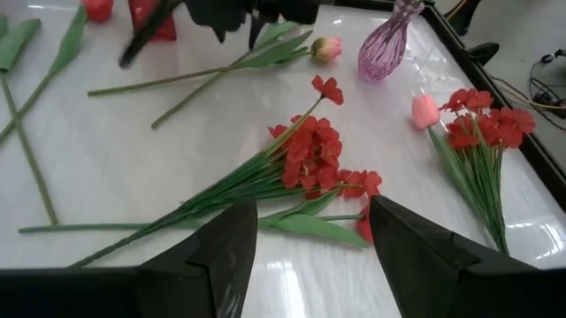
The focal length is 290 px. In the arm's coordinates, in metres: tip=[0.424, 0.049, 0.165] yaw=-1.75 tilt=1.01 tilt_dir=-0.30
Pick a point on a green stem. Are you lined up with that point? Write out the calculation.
Green stem: pixel (28, 151)
Going straight down, the gripper lands at: (263, 299)
Gap right in the picture ≈ -0.229 m
Gap up in the picture ≈ 0.115 m
Picture right, in the arm's axes = (cos(yaw), sin(yaw)) = (cos(-1.75), sin(-1.75)) = (-0.178, -0.984)
Picture up, in the arm's axes = (-sin(yaw), cos(yaw)) = (0.984, -0.178)
Move = gap right × picture right + gap up × picture up = -0.229 × (-0.178, -0.984) + 0.115 × (0.984, -0.178) = (0.154, 0.205) m
Goal = tip + move = (0.424, 0.049) + (0.154, 0.205) = (0.578, 0.254) m
Distance to move = √(0.154² + 0.205²) = 0.256 m
Lined up (within 0.02 m)? 0.256 ≥ 0.02, so no
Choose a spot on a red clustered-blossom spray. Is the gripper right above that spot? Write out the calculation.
Red clustered-blossom spray: pixel (508, 123)
Going straight down, the gripper lands at: (263, 299)
Gap right in the picture ≈ 0.318 m
Gap up in the picture ≈ 0.221 m
Picture right, in the arm's axes = (cos(yaw), sin(yaw)) = (cos(-1.75), sin(-1.75)) = (-0.178, -0.984)
Picture up, in the arm's axes = (-sin(yaw), cos(yaw)) = (0.984, -0.178)
Move = gap right × picture right + gap up × picture up = 0.318 × (-0.178, -0.984) + 0.221 × (0.984, -0.178) = (0.161, -0.352) m
Goal = tip + move = (0.424, 0.049) + (0.161, -0.352) = (0.585, -0.303) m
Distance to move = √(0.161² + (-0.352)²) = 0.387 m
Lined up (within 0.02 m)? 0.387 ≥ 0.02, so no
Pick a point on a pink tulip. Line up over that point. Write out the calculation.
Pink tulip: pixel (425, 109)
Going straight down, the gripper lands at: (263, 299)
Gap right in the picture ≈ 0.201 m
Gap up in the picture ≈ 0.232 m
Picture right, in the arm's axes = (cos(yaw), sin(yaw)) = (cos(-1.75), sin(-1.75)) = (-0.178, -0.984)
Picture up, in the arm's axes = (-sin(yaw), cos(yaw)) = (0.984, -0.178)
Move = gap right × picture right + gap up × picture up = 0.201 × (-0.178, -0.984) + 0.232 × (0.984, -0.178) = (0.193, -0.239) m
Goal = tip + move = (0.424, 0.049) + (0.193, -0.239) = (0.617, -0.190) m
Distance to move = √(0.193² + (-0.239)²) = 0.307 m
Lined up to begin with (within 0.02 m)? 0.307 ≥ 0.02, so no
